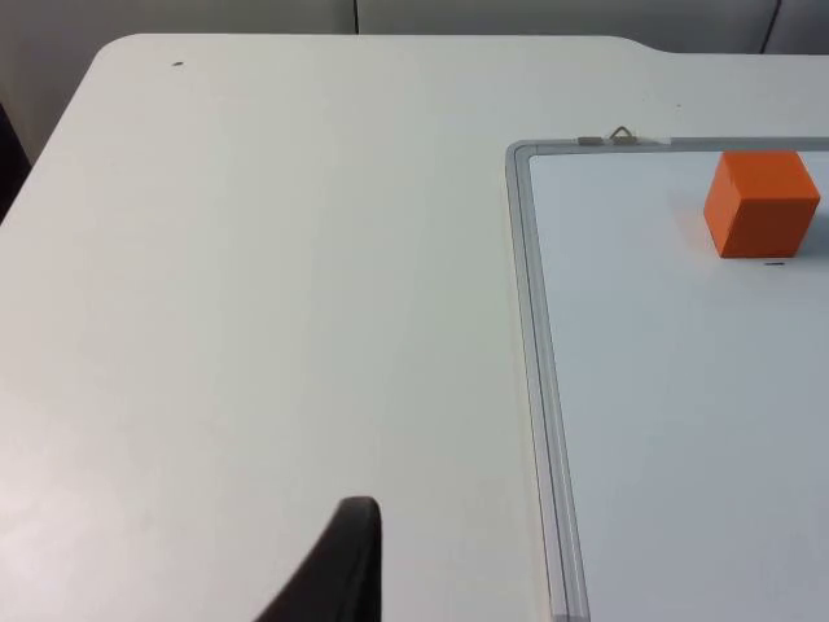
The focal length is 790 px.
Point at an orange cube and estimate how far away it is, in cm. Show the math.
Location: (760, 204)
Opposite edges: (762, 152), (762, 257)
Span in the image = 257 - 152 = 105 px
Actual span ~ 6.8 cm
Distance = focal length * actual span / span in the image = 790 * 6.8 / 105 = 51.2 cm
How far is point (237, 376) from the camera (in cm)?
48.1
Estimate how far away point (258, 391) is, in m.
0.473
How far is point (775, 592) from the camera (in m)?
0.384
